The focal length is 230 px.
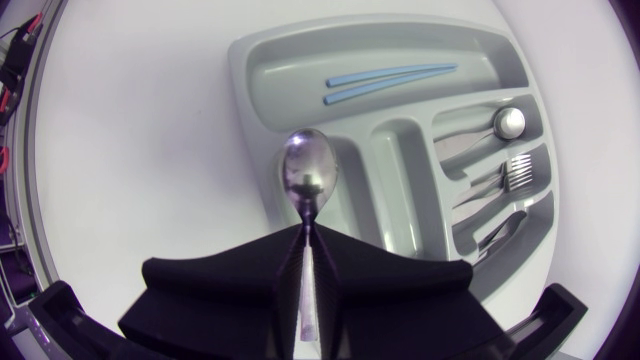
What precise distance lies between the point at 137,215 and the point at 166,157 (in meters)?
0.058

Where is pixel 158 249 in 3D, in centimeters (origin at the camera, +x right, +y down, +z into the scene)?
(-12.7, 6.7, 15.0)

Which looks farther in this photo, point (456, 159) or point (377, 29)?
point (456, 159)

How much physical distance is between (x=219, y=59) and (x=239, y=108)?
7.2 cm

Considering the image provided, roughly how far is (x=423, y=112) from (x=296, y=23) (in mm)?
115

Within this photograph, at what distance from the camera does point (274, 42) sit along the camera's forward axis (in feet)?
0.486

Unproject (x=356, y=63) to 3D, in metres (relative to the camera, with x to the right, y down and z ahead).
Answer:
(0.041, -0.096, 0.189)

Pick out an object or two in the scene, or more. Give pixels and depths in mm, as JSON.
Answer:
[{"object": "organizer", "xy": [248, 95], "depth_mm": 143}]

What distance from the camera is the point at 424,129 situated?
14.6 cm

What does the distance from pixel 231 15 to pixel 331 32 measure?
106mm

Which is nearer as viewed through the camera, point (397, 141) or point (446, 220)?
point (446, 220)

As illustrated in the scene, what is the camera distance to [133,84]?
6.11 inches

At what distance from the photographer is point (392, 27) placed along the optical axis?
0.160 metres

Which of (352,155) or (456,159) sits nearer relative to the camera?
(352,155)

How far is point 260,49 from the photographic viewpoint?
150 millimetres

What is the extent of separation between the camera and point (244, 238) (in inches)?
6.46

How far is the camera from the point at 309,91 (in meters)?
0.180

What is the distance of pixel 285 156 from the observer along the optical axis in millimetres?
106
